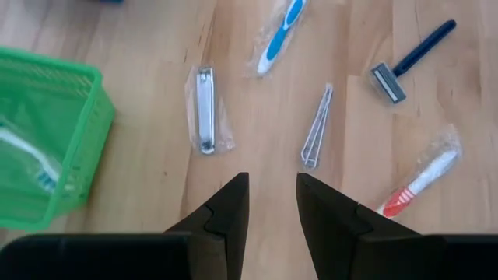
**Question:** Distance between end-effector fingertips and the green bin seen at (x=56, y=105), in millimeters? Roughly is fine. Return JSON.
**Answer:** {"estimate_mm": 222}

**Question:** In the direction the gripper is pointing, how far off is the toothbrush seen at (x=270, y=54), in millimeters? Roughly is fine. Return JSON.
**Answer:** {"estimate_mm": 158}

